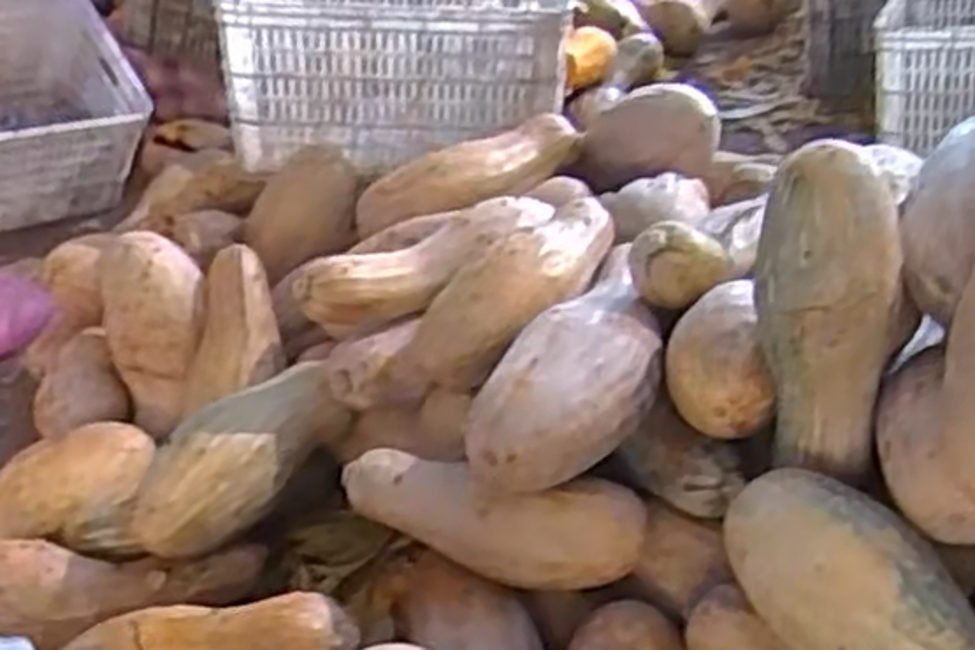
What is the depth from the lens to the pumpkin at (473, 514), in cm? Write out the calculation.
Edge pixels: (347, 499), (645, 541)
Physical span across the view: about 29.7 cm
Apparent span = sqrt((645 - 347)^2 + (541 - 499)^2) = 301 px
Focal length: about 1160 px
Depth = focal length * physical span / apparent span = 1160 * 29.7 / 301 = 114.5 cm
